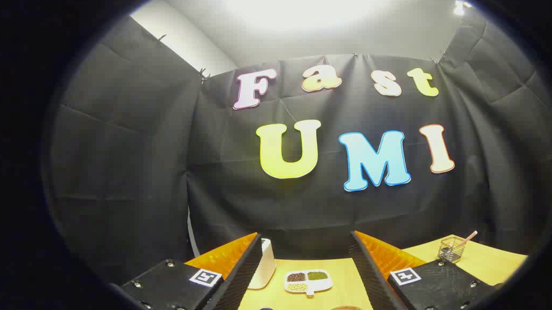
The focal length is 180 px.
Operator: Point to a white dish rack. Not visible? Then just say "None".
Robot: None
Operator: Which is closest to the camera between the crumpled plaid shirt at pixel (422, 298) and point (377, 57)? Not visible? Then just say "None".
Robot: None
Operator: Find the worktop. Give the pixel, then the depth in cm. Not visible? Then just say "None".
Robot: (334, 293), 31.6 centimeters
